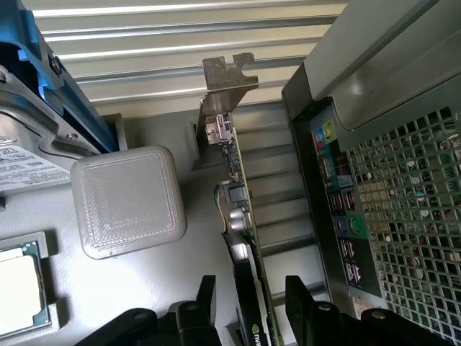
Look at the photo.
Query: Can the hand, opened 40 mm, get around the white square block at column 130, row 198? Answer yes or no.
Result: yes
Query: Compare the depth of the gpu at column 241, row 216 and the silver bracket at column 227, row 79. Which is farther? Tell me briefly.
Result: Farther: the gpu
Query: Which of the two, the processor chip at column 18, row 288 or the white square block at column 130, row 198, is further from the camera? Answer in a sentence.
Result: It would be the processor chip.
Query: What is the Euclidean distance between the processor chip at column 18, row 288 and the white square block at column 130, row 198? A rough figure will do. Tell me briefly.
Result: About 161 mm apart.
